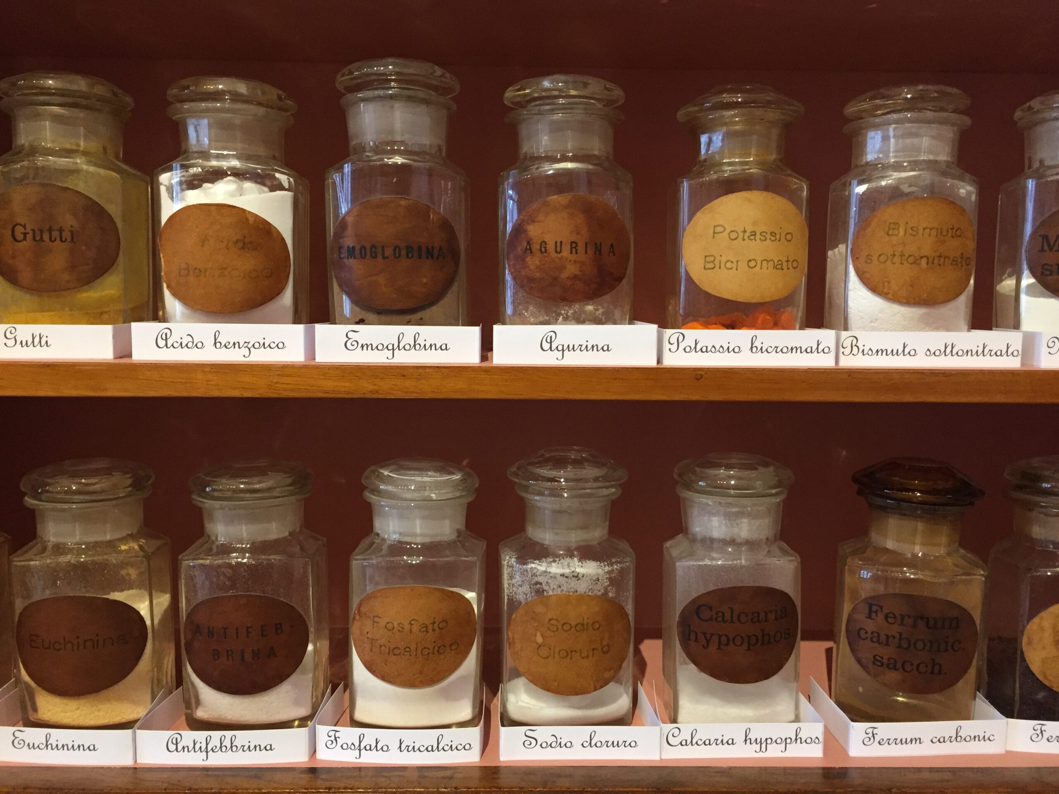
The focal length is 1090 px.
Question: How long is the glass apothecary jar at x=568, y=597, as best you can tell? (in inches)
Answer: 6.7 in.

Question: For my lab report, what is the width of the glass apothecary jar at x=568, y=597? (in inches)
Answer: 3.1 in.

Question: Can I get the width of the aged brown label at x=80, y=643? (in inches)
Answer: 3.1 in.

Question: Please estimate the real-world length of the paper card on shelf at x=222, y=742, taking its longest visible dimension. (in inches)
Answer: 4.3 in.

Question: Give an estimate of the overall length of the jar neck at x=89, y=521. (in inches)
Answer: 2.6 in.

